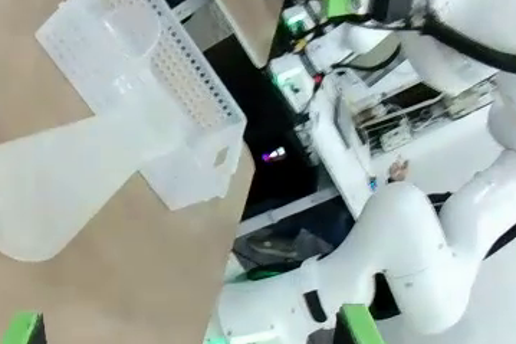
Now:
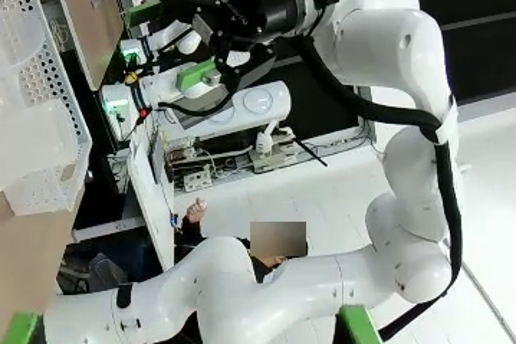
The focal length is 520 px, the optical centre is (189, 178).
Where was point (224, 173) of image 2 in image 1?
[422, 125]
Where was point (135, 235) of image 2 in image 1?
[334, 206]
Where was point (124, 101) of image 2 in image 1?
[296, 71]
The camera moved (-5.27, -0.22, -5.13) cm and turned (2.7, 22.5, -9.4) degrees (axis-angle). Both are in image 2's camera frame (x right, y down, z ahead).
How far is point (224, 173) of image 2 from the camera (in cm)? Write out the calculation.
Same point in image 1: (422, 125)
Lens distortion: too large to triangulate
Depth: about 519.4 cm
